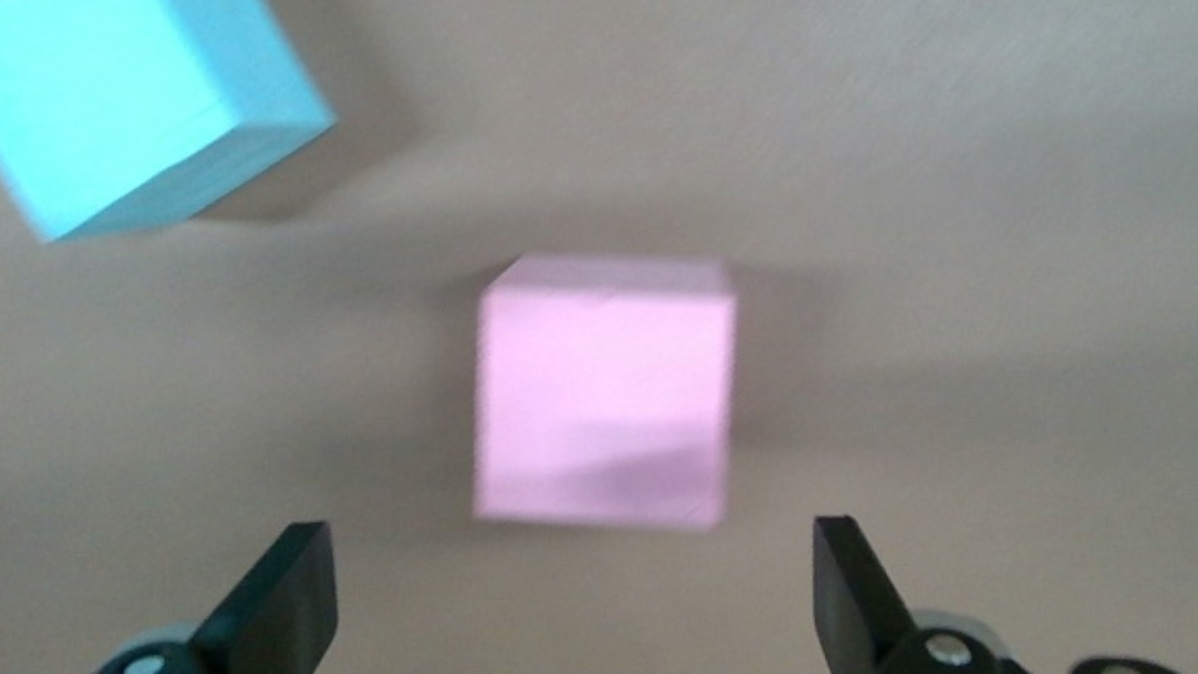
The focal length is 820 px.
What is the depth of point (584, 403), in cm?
20.5
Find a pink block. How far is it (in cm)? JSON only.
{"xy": [605, 350], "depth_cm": 20.3}
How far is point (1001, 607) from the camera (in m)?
0.267
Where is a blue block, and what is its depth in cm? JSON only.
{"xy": [131, 83], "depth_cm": 20.1}
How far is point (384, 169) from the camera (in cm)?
26.0
